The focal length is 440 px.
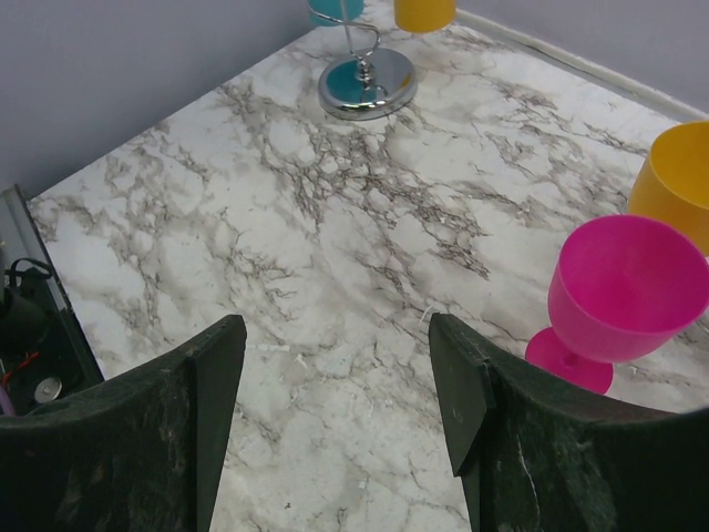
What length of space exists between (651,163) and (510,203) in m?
0.190

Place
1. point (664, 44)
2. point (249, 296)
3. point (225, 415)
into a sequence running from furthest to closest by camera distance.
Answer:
1. point (664, 44)
2. point (249, 296)
3. point (225, 415)

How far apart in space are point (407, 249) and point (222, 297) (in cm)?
21.6

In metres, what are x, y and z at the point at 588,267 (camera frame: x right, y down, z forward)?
(0.164, 0.000, 0.306)

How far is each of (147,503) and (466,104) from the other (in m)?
0.616

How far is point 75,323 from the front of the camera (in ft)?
1.674

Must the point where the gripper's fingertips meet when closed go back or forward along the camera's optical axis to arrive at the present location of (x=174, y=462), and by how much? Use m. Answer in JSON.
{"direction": "back", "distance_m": 0.061}

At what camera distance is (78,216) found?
0.608 meters

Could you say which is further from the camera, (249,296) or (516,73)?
(516,73)

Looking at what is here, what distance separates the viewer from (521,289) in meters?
0.442

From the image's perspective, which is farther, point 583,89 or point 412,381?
point 583,89

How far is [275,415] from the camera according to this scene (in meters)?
0.415

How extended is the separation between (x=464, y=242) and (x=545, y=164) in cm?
14.9

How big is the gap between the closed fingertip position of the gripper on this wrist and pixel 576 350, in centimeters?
21.5

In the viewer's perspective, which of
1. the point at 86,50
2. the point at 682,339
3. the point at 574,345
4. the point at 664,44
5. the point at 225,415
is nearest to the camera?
the point at 225,415

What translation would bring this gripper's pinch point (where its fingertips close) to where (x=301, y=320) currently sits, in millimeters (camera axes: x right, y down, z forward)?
(-51, 38, 315)

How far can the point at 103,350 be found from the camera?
484 mm

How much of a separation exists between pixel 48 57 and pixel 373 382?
615 mm

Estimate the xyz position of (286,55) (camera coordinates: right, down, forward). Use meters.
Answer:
(-0.119, -0.358, 0.733)

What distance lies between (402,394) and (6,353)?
0.439 meters

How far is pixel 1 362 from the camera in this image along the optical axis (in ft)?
1.600

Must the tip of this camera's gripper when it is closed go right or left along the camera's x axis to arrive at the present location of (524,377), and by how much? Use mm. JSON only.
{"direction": "right", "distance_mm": 41}

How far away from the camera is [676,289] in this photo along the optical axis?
10.71 inches

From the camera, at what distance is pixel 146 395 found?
0.265 ft

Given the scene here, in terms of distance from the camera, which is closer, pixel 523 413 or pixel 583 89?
pixel 523 413

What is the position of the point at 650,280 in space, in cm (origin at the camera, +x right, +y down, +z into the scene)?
(19.9, 0.9, 29.2)

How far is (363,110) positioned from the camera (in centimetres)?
61.1
